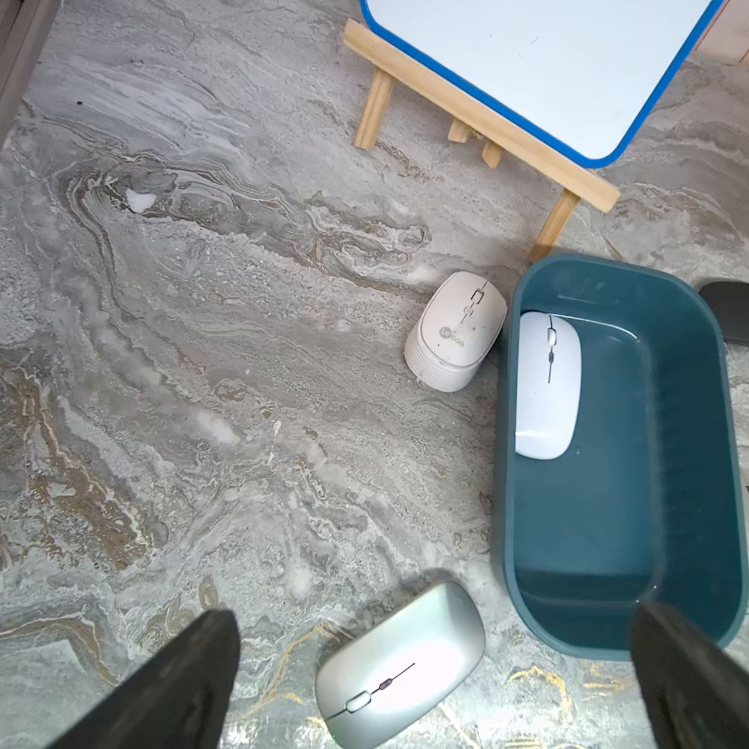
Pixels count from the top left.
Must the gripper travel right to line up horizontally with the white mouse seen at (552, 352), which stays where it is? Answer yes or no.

Yes

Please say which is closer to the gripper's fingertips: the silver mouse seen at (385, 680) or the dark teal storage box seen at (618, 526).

The silver mouse

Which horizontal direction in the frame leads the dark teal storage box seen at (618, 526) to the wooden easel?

Left

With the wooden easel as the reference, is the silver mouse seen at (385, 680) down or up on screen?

Down

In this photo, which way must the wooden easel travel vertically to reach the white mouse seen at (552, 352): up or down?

Down

